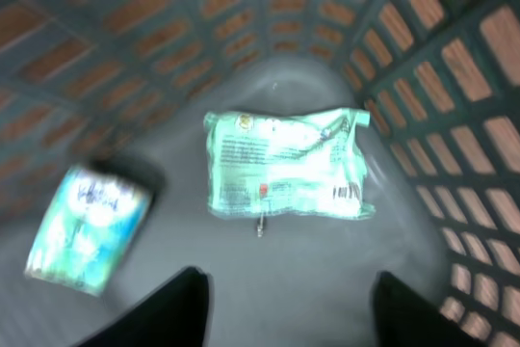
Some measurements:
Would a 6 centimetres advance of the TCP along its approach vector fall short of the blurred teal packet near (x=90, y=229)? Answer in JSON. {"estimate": true}
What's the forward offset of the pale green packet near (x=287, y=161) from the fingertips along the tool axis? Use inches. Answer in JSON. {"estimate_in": 5.0}
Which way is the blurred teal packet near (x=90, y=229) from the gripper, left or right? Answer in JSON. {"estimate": "left"}
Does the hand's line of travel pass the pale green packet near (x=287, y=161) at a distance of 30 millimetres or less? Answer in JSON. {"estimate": true}
